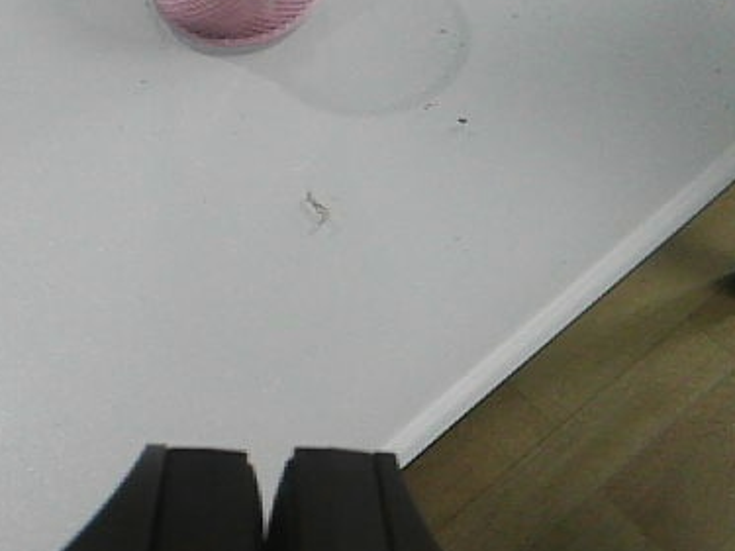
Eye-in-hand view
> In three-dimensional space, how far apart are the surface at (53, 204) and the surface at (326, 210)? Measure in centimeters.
11.4 centimeters
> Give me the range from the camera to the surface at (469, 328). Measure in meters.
0.368 meters
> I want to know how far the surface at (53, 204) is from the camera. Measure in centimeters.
39.5 centimeters
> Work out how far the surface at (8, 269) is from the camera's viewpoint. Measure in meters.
0.378 meters
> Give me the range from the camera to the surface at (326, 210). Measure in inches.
15.6 inches
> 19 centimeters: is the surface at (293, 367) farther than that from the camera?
yes
